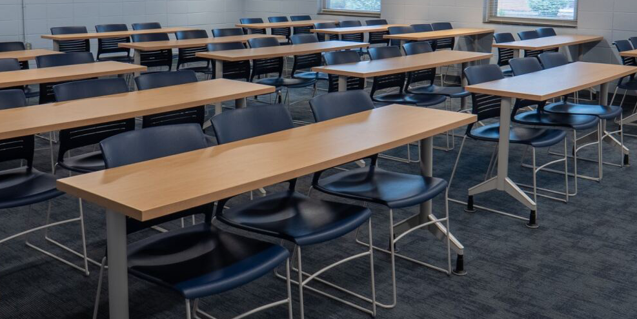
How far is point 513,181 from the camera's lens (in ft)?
17.7

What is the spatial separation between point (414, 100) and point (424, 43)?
1374mm

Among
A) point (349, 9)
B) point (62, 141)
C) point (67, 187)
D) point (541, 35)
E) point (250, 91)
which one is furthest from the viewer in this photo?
point (349, 9)

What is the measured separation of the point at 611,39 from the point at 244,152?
773 centimetres

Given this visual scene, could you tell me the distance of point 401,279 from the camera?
381 centimetres

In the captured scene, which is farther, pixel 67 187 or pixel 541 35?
pixel 541 35

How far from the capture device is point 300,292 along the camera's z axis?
9.60 ft

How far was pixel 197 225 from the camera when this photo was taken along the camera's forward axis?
3097 millimetres

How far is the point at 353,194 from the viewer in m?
3.53

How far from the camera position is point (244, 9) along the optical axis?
14002 mm

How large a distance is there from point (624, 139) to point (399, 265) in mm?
4141

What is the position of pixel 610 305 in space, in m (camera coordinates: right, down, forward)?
(1.35, 0.68, 3.56)

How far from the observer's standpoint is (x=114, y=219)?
2448 millimetres

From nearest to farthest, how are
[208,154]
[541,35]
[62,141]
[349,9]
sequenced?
[208,154] → [62,141] → [541,35] → [349,9]

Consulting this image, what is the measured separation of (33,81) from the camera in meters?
5.09

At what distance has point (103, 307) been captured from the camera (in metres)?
3.48

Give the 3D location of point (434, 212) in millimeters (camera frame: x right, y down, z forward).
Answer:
(725, 335, 4794)

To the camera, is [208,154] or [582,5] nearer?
[208,154]

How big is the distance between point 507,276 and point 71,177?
2255mm

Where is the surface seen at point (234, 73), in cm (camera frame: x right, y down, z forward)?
(-76, -78, 685)

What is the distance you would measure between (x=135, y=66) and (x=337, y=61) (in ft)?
5.23

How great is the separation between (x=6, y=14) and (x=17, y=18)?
6.3 inches
